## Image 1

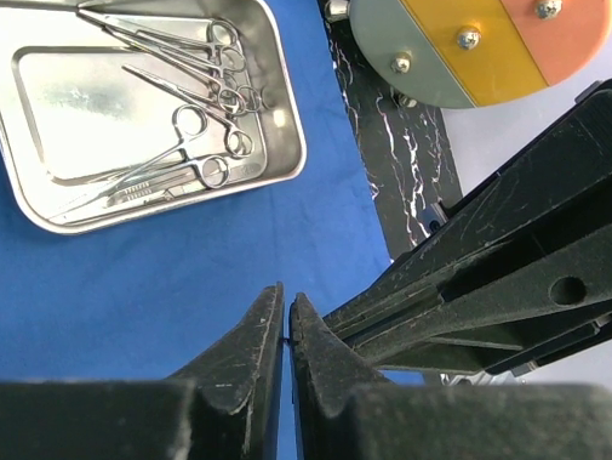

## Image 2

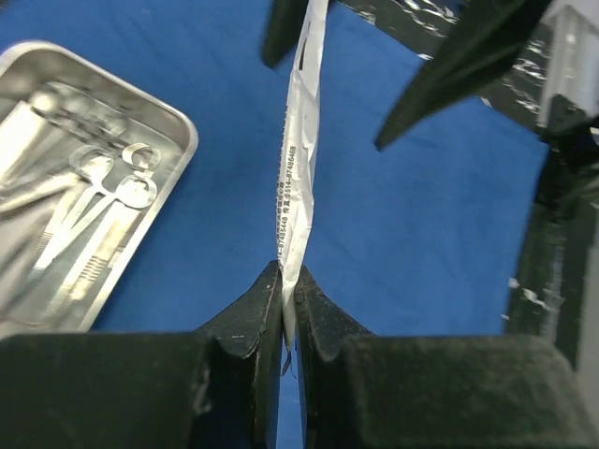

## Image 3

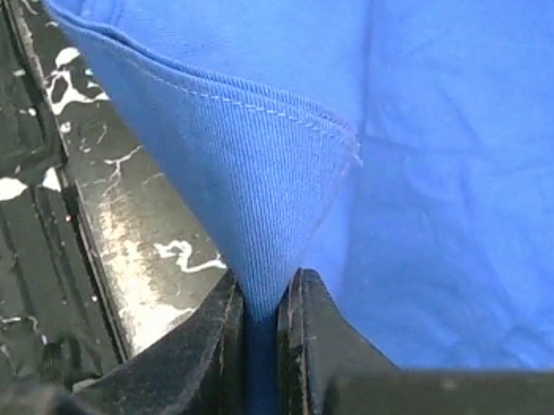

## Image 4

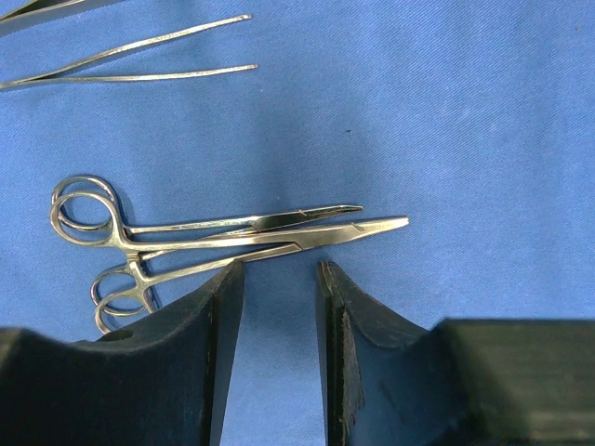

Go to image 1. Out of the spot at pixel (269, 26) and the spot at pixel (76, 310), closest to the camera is the spot at pixel (76, 310).
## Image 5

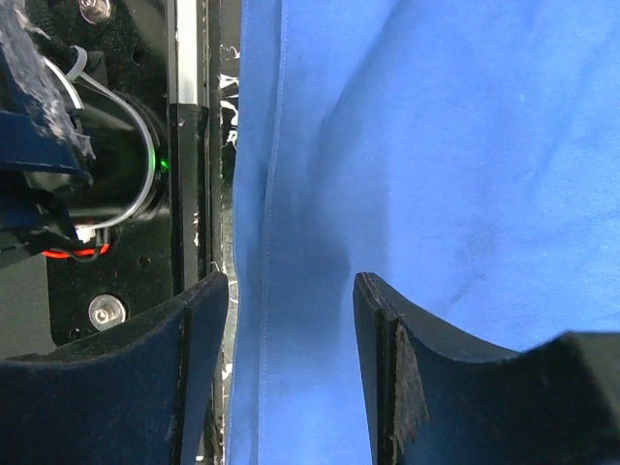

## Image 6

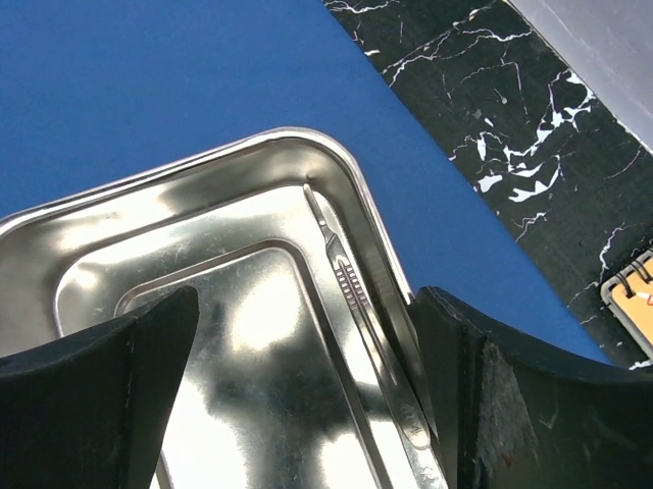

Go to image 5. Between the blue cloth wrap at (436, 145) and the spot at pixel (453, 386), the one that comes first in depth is the spot at pixel (453, 386).
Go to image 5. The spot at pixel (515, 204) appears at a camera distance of 16.9 cm.
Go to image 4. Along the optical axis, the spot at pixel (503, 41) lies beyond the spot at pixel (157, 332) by 4.1 cm.
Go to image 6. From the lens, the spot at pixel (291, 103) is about 21.4 cm away.
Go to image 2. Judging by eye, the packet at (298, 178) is 13.1 cm from the camera.
